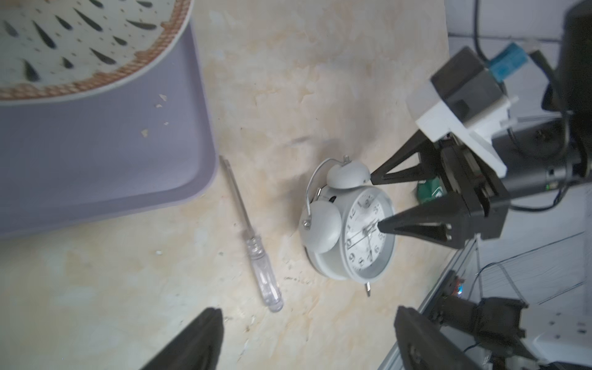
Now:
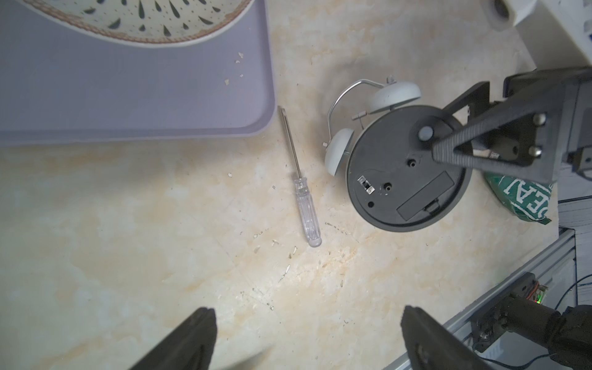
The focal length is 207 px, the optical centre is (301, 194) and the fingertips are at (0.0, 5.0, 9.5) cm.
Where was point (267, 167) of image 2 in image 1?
[210, 232]
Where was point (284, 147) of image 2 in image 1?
[231, 203]
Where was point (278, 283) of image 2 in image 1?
[236, 365]
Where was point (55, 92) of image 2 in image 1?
out of view
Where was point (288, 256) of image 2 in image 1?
[245, 329]
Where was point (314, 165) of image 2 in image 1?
[268, 217]
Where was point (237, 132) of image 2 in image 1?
[168, 199]
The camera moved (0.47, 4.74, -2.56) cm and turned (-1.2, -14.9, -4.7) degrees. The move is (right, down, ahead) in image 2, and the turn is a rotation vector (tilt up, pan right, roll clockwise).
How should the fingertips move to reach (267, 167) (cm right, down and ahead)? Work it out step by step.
Same point in image 1: (210, 232)
Lens distortion: small, but non-square pixels can throw off triangulation
Depth ~ 21.6 cm
Right of the camera ~ -3.6 cm
Down from the camera ~ -2.6 cm
Offset = (right, down, depth) - fingertips = (-3.6, -2.6, 21.6) - (0.0, 5.0, 9.5) = (-3.6, -7.6, 12.1) cm
Between the fingers? no
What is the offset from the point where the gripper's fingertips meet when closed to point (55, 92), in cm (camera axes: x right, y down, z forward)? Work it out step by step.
Same point in image 1: out of view, so can't triangulate
Depth ~ 14.8 cm
Right of the camera ~ -17.6 cm
Down from the camera ~ -6.8 cm
Offset = (right, down, depth) - fingertips = (-17.6, -6.8, 14.8) - (0.0, 5.0, 9.5) = (-17.6, -11.8, 5.3) cm
Between the fingers? no
